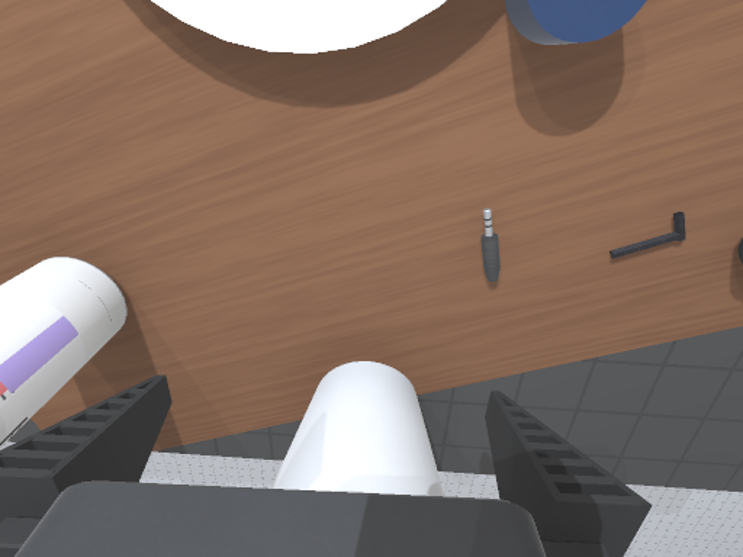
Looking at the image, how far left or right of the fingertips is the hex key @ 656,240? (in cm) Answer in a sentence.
The arm's lateral step to align the jaws with the hex key @ 656,240 is 14.9 cm to the right.

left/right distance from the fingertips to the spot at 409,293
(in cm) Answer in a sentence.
The side offset from the fingertips to the spot at 409,293 works out to 3.2 cm to the right.

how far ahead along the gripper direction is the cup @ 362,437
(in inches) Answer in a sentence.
The gripper's remaining advance to be level with the cup @ 362,437 is 1.6 in.

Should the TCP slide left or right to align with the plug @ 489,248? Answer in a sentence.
In this image, the plug @ 489,248 sits on the gripper's right.

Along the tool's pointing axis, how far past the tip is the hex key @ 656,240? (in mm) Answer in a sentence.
Only counting the approach direction, the hex key @ 656,240 is forward of the fingertip plane by 96 mm.

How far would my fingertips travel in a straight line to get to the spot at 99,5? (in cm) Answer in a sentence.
The gap between the jaw tips and the spot at 99,5 is about 18.3 cm.

